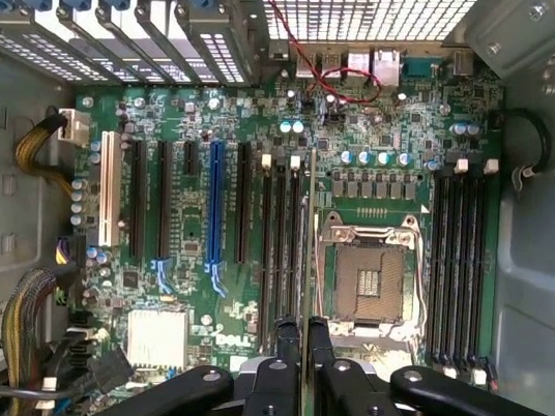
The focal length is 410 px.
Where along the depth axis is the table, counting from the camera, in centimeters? I can't tell, because I don't see any table.
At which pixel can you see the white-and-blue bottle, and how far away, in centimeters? I can't see the white-and-blue bottle here.
